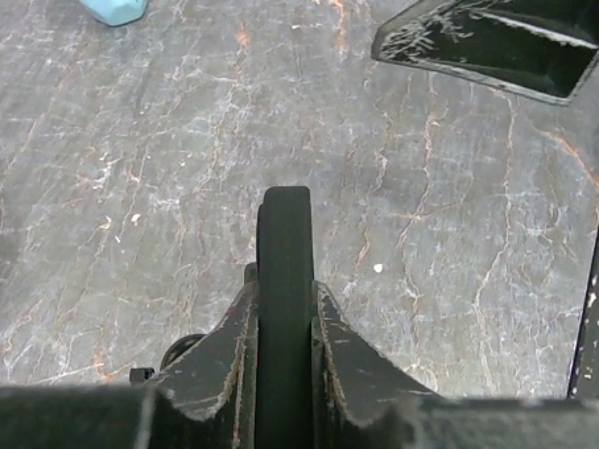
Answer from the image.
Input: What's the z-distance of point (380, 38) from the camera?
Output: About 19.3 centimetres.
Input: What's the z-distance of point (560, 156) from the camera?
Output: About 45.1 centimetres.
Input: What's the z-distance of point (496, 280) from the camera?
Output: About 39.3 centimetres.
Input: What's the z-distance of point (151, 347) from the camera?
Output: About 37.3 centimetres.
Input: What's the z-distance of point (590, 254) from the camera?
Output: About 40.2 centimetres.
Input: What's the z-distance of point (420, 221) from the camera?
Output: About 42.1 centimetres.
